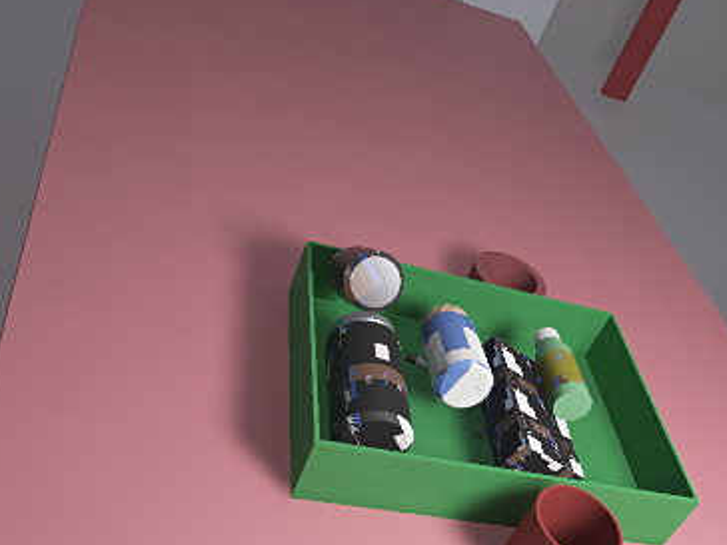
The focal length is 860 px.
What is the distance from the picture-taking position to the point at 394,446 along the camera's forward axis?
801 millimetres

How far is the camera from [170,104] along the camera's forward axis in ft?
4.156

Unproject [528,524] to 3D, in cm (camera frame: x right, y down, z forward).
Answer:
(14.4, 22.0, 73.6)

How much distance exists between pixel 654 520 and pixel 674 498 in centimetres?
3.6

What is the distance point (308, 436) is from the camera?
75.8cm

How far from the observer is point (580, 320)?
1.066m

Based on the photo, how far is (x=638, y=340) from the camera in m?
1.184

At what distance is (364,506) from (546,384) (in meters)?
0.255

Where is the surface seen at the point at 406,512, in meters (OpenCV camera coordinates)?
(0.040, 0.225, 0.798)

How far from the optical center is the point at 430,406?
3.038 ft

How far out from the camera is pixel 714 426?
42.42 inches

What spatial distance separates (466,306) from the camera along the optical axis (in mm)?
1039

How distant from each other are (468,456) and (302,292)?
0.807ft

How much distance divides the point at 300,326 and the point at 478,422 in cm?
22.0

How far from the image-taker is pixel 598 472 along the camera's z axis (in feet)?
3.044

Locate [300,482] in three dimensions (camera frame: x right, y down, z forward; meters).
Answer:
(-0.055, 0.185, 0.760)
